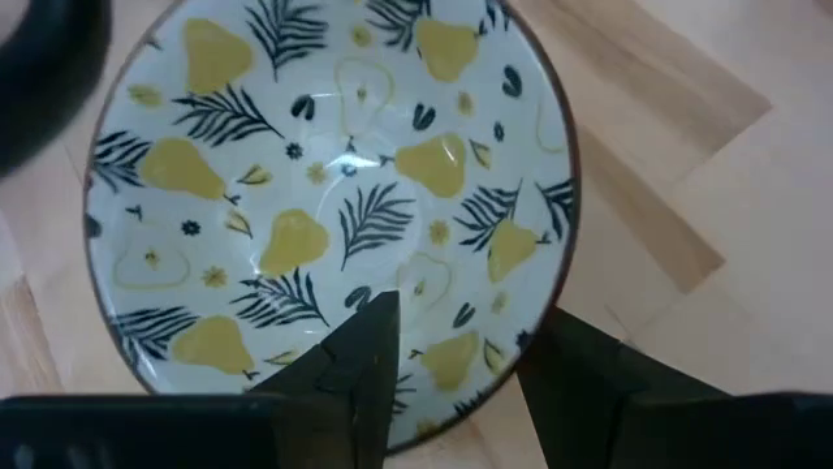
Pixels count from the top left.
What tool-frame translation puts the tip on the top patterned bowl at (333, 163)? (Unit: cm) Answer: Left by 3.8 centimeters, up by 3.2 centimeters, forward by 4.1 centimeters.
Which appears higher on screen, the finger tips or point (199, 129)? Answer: Point (199, 129).
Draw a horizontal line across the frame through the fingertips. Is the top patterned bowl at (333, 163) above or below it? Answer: Above.
